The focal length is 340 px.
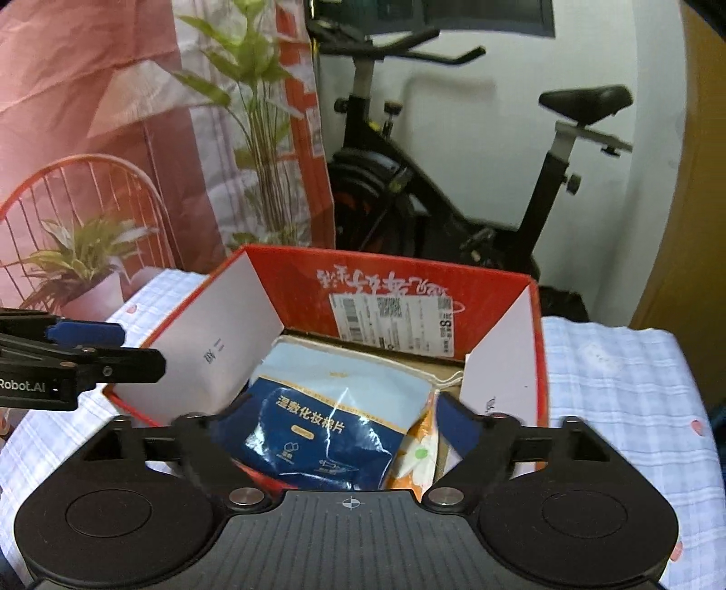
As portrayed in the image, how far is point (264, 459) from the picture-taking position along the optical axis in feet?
0.770

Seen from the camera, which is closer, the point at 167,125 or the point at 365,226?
the point at 167,125

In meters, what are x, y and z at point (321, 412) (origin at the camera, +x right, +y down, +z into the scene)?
(-0.022, 0.076, 0.266)

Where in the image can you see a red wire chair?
(91,191)

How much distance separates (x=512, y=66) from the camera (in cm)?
74.2

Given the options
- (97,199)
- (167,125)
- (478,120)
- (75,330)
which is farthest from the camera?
(478,120)

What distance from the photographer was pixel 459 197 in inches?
44.14

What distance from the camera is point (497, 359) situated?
0.268m

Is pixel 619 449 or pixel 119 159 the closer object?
pixel 619 449

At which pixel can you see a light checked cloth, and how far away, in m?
[626,386], 0.298 m

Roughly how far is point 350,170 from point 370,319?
0.781m

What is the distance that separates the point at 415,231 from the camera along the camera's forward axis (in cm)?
102.6

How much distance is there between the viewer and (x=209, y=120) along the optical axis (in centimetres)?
59.5

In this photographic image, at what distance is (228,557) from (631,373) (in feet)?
1.519

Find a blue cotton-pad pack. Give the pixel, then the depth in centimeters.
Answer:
(327, 431), 25.7 centimeters

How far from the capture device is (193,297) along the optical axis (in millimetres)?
303

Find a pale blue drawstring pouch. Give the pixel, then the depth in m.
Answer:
[354,372], 0.311 m

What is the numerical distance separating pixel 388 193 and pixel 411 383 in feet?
2.543

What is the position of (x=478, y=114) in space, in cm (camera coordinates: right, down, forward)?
(42.8, -67.1, 90.9)

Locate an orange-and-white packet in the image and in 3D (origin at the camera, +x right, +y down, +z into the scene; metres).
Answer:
(420, 449), at (0.060, 0.110, 0.263)

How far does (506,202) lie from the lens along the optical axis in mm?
1029

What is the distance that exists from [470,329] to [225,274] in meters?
0.257
